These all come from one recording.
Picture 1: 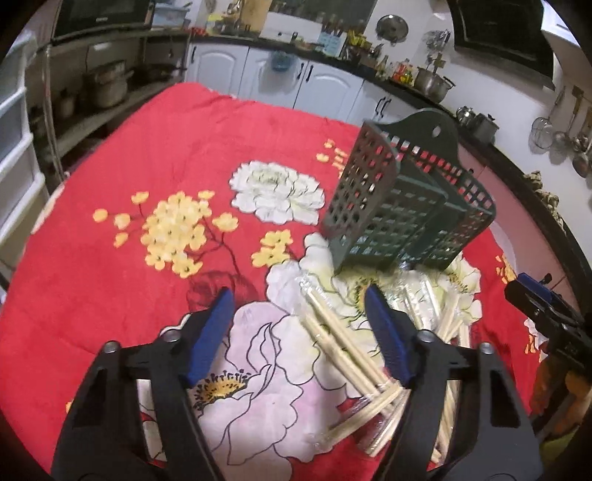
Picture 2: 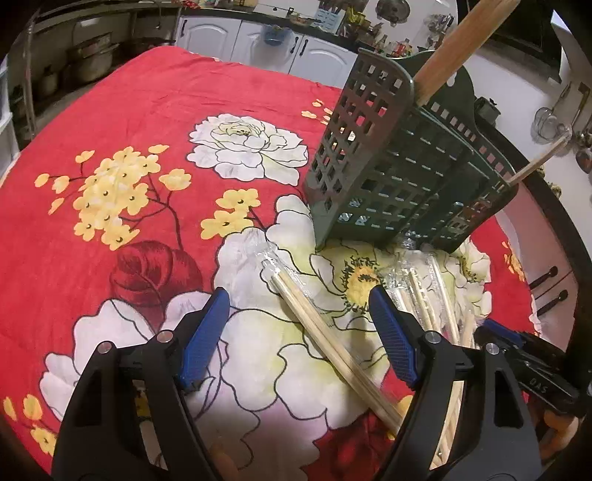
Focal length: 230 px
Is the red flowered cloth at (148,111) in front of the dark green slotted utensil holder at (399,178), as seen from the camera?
No.
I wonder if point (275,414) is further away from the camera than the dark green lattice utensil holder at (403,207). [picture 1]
No.
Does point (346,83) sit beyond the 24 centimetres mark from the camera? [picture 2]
No.
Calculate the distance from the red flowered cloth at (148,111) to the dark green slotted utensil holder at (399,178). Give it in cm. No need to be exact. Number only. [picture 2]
24
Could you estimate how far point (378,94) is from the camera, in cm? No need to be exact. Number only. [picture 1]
111
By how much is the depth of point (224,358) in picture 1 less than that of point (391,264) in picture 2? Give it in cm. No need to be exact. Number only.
3
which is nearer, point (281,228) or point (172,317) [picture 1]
point (172,317)
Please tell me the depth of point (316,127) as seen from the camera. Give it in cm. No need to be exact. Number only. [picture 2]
25
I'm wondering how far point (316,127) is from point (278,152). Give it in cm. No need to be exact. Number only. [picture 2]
9
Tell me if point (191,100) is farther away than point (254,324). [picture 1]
Yes.
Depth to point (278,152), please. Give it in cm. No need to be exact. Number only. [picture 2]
20
